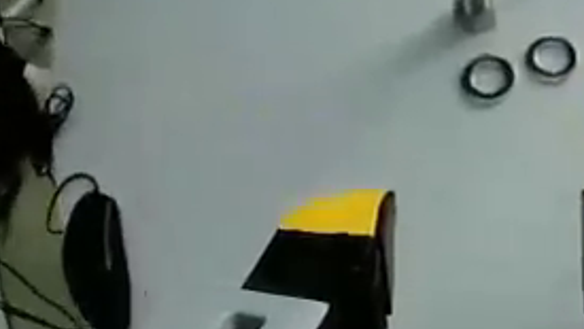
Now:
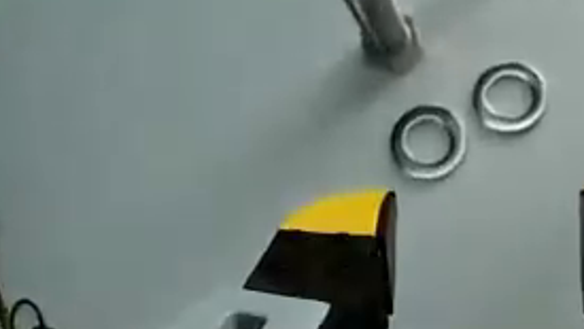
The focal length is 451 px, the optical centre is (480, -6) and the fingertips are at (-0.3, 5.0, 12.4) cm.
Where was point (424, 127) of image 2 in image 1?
[488, 69]
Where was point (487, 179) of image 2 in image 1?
[529, 111]
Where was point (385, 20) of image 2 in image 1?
out of view
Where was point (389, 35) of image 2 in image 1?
out of view
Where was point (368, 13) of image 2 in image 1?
out of view
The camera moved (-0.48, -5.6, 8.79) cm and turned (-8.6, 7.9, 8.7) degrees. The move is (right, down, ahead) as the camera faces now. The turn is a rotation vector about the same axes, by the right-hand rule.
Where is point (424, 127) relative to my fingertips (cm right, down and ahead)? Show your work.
Same point in image 1: (488, 69)
Lens distortion: small
With the camera's turn undone = (488, 69) rotated by (8.6, -7.9, -8.7) degrees = (432, 4)
Disparity in y = 4 - 127 = -123 px
Pixels from centre = 4 - (-6) = 10 px
Depth = (focal length × move down - pixels from centre × move ahead) / disparity = (451 × (-5.6) - 10 × 8.79) / (-123) = (-2525.6 - 87.9) / (-123) = -2613.5 / (-123) = 21.2 cm
Right of the camera ≈ -2.8 cm
Down from the camera ≈ 6.5 cm
Offset = (right, down, depth) - fingertips = (-2.8, 6.5, 21.2) - (-0.3, 5.0, 12.4) = (-2.5, 1.5, 8.8) cm
Would the fingertips close on that exact spot? no
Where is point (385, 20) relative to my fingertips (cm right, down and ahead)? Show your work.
Same point in image 1: out of view, so can't triangulate
Estimated depth ≈ 19.1 cm
Right of the camera = (x - centre x) × depth / focal length = (385 - 480) × 19.1 / 451 = -4.0 cm
Down from the camera = (y - centre y) × depth / focal length = (20 - (-6)) × 19.1 / 451 = 1.1 cm
Offset = (right, down, depth) - fingertips = (-4.0, 1.1, 19.1) - (-0.3, 5.0, 12.4) = (-3.7, -3.9, 6.7) cm
Would the fingertips close on that exact spot? no
